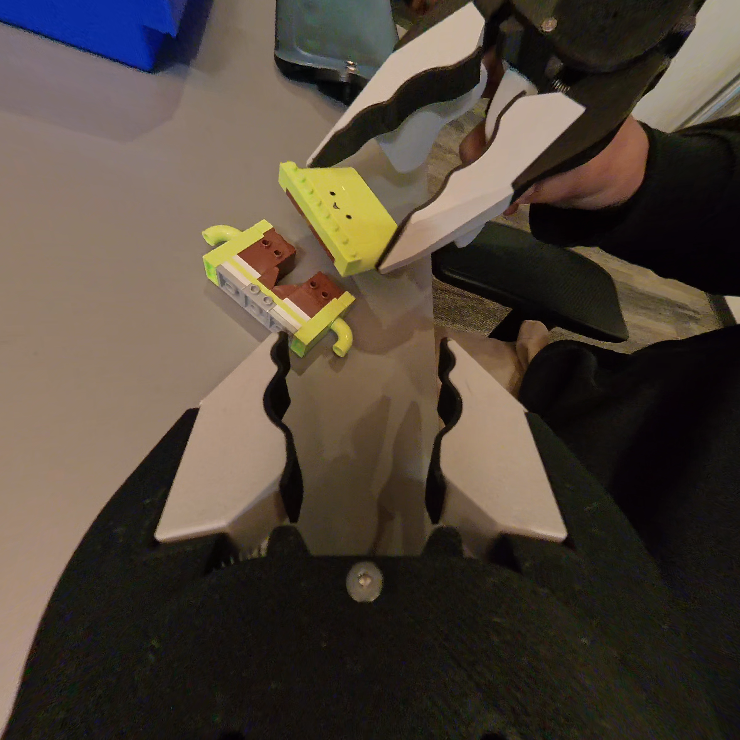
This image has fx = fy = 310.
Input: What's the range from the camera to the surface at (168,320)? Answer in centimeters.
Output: 14.8 cm
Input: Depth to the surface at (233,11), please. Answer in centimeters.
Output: 24.7 cm
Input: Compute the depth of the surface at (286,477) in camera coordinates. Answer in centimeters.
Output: 7.2 cm
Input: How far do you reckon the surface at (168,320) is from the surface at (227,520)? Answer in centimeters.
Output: 12.2 cm
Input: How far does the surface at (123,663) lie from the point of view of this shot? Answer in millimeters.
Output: 42 mm
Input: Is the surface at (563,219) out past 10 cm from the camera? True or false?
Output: true
